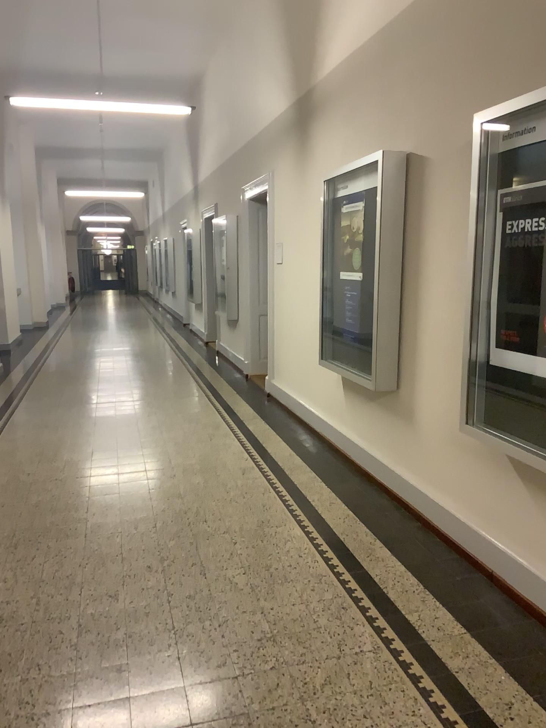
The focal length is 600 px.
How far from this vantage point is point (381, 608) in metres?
2.71

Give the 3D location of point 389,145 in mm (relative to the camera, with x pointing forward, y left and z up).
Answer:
(3811, -743, 1331)

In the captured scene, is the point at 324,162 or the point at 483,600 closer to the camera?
the point at 483,600

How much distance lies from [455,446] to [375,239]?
1.45 metres

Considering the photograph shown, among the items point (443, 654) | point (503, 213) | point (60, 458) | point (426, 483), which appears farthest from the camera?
point (60, 458)

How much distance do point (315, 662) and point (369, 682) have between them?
0.74 feet

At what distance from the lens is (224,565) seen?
3102mm

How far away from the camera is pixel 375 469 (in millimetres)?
4297

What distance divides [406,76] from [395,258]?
108cm

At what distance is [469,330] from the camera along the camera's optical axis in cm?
308

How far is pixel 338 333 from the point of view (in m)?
4.58

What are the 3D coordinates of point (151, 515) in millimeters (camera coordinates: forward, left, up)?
(3707, 743, -974)

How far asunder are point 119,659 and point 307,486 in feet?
6.38

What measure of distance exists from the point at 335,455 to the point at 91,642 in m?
2.75

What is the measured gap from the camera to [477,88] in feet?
9.64

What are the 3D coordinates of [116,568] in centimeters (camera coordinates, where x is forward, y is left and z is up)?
(307, 79, -108)

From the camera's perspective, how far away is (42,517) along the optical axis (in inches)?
145

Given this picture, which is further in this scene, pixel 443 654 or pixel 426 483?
pixel 426 483

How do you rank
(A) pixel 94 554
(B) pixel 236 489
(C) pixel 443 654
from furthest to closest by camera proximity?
1. (B) pixel 236 489
2. (A) pixel 94 554
3. (C) pixel 443 654

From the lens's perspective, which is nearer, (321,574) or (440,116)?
(321,574)

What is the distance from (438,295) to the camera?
342 centimetres

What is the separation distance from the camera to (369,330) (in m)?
4.08

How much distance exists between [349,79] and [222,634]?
384cm
